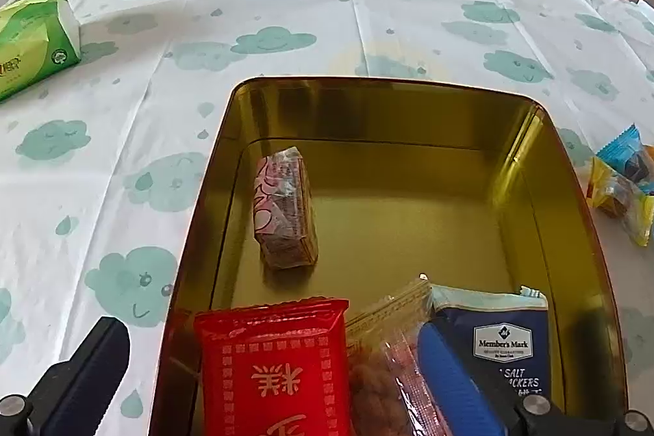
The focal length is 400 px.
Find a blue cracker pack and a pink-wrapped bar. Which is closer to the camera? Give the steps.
Blue cracker pack: pixel (504, 344), depth: about 14.5 cm
Pink-wrapped bar: pixel (284, 208), depth: about 17.6 cm
Compare the depths: 14.5 < 17.6
Answer: blue cracker pack
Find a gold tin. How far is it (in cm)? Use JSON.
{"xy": [575, 188], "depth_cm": 15.0}
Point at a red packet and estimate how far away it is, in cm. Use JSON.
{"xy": [280, 435], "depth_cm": 12.3}
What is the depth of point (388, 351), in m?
0.14
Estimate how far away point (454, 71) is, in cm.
27.7
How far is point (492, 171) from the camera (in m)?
0.22
